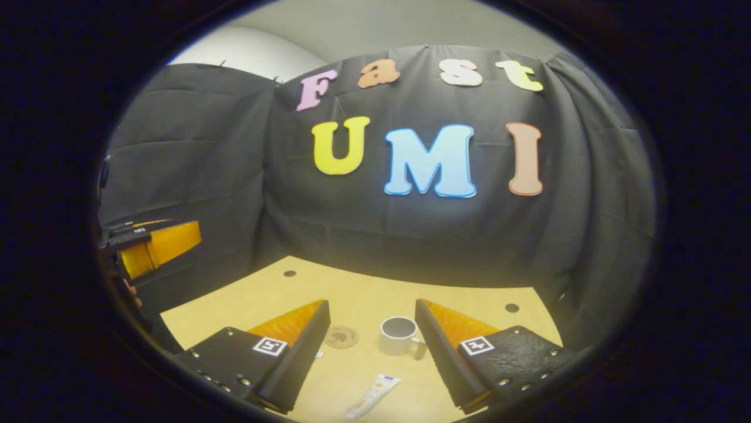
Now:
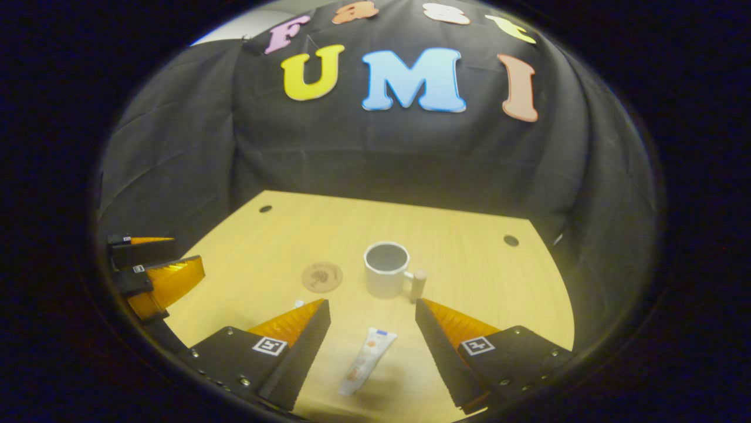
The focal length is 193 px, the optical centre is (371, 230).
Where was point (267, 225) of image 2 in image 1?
[290, 288]
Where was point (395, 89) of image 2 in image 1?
[414, 174]
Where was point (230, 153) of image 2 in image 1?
[257, 211]
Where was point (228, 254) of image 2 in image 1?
[252, 310]
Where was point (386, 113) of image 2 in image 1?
[405, 198]
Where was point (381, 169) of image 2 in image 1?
[398, 250]
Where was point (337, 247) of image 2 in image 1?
[355, 321]
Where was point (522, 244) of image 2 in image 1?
[522, 309]
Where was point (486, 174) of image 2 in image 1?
[492, 253]
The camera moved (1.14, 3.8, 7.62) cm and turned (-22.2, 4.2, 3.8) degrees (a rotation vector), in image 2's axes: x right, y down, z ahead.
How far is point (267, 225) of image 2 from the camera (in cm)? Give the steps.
Same point in image 1: (290, 288)
Lens distortion: too large to triangulate
Depth ≈ 53.1 cm
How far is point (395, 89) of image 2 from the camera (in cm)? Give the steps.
Same point in image 1: (414, 174)
Lens distortion: too large to triangulate
Depth ≈ 48.5 cm
